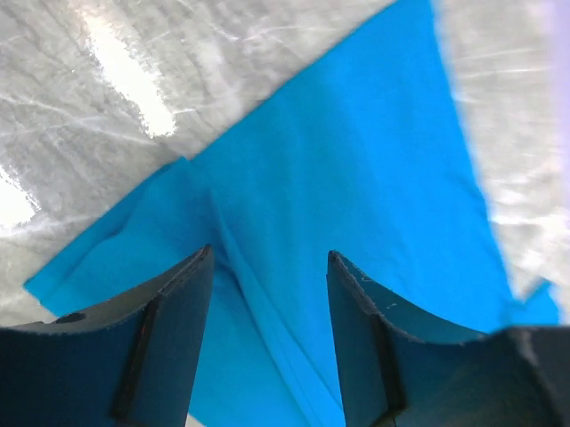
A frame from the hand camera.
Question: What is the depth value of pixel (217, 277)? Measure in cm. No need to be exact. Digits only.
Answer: 24

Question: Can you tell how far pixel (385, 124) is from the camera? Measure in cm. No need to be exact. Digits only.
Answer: 27

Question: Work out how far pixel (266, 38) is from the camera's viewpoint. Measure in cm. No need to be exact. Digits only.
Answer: 22

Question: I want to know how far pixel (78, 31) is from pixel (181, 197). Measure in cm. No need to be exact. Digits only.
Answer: 10

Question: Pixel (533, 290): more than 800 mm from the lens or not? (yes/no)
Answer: No.

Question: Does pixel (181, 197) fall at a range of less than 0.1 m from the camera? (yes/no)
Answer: No.

